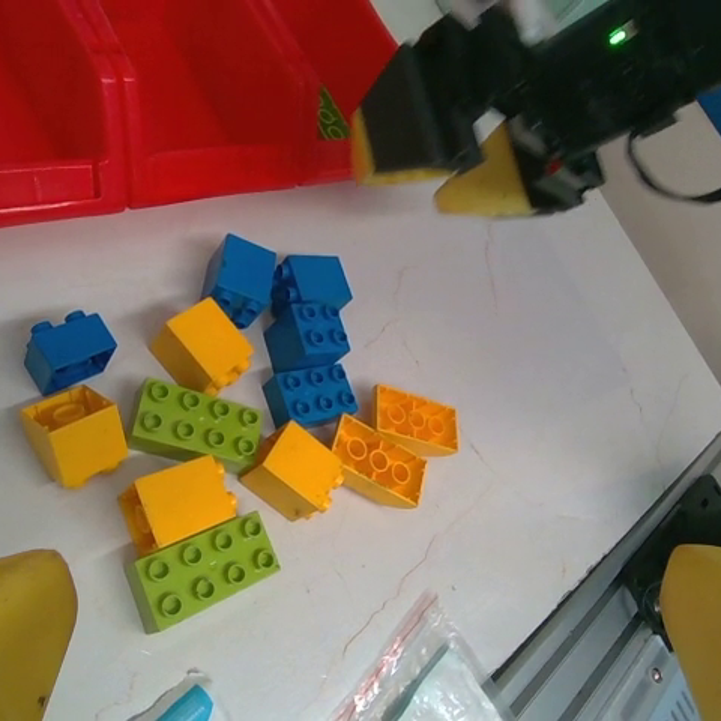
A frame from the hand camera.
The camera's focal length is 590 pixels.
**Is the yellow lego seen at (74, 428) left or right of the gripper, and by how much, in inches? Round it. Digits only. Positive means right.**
-5

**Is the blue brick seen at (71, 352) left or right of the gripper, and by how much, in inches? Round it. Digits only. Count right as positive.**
-5

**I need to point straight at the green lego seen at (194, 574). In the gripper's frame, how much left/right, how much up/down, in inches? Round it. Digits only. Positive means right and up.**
[-3, -5]

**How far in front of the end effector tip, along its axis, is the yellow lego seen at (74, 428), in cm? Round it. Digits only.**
14

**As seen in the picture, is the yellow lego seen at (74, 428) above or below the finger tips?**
above

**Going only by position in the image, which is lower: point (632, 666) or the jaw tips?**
point (632, 666)

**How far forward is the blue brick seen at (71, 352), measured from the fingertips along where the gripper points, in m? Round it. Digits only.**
0.17

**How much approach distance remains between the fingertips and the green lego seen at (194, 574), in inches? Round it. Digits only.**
5

